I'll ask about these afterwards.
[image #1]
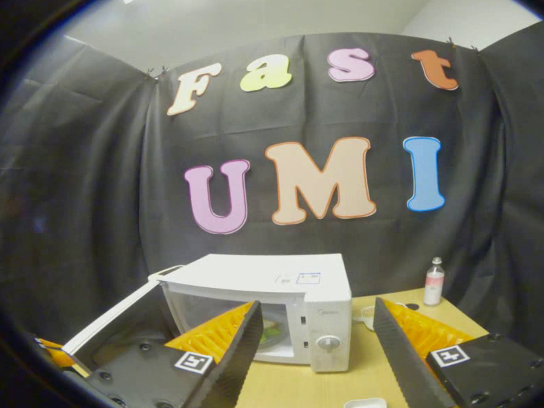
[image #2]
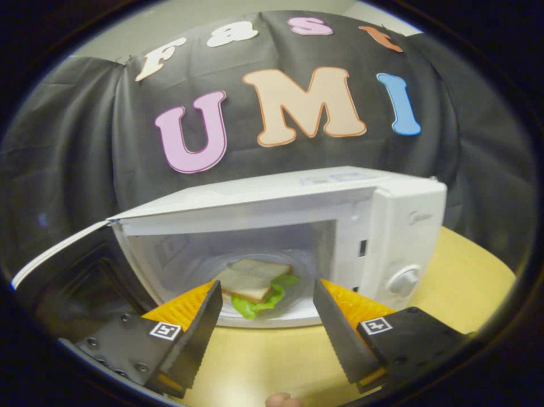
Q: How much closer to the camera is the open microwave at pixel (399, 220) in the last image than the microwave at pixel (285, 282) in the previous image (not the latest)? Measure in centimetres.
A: 26.6 cm.
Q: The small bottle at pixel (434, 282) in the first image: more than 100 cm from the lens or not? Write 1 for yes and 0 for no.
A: 0
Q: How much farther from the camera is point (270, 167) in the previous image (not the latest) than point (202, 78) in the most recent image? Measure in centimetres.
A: 30.5 cm.
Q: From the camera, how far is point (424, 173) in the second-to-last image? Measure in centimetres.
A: 65.1 cm.
